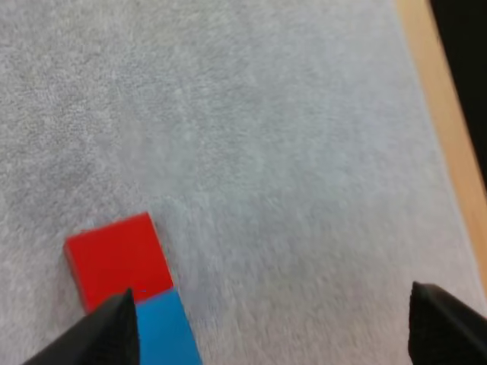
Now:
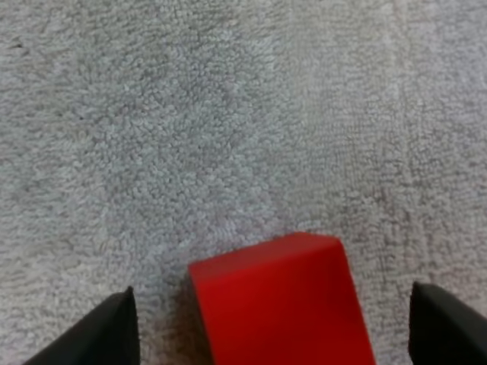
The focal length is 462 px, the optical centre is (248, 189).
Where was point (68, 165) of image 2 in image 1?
out of view
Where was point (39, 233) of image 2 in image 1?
out of view
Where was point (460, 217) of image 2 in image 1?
[233, 207]
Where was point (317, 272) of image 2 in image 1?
[135, 229]
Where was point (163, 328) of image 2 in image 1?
[49, 286]
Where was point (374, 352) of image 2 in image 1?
[187, 290]
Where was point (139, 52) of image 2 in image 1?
[25, 119]
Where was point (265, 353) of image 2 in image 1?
[108, 273]
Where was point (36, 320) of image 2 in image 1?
out of view
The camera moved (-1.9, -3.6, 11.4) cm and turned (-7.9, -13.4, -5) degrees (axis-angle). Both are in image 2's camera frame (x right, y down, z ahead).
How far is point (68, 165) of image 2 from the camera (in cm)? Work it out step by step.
In image 1: out of view, so can't triangulate
Depth ≈ 14.6 cm
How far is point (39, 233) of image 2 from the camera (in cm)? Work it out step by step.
In image 1: out of view, so can't triangulate
Depth ≈ 14.4 cm
